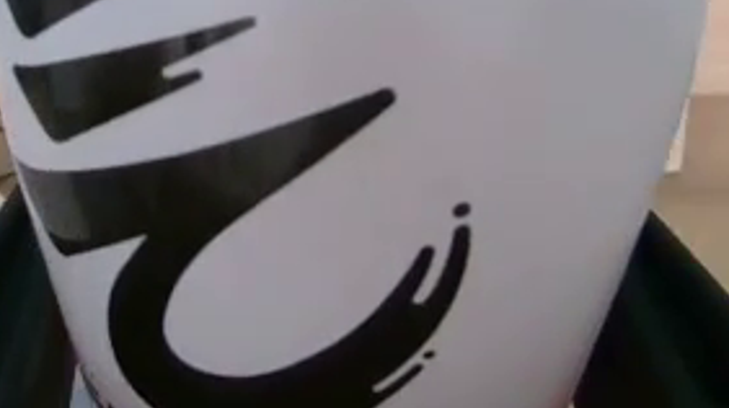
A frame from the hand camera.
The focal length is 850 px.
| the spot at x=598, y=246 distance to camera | 8.4 centimeters |
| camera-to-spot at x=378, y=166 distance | 6.9 centimeters |
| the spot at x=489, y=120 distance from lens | 6.9 centimeters |
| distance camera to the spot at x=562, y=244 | 8.0 centimeters |
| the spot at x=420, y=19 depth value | 6.4 centimeters |
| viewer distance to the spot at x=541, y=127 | 7.2 centimeters |
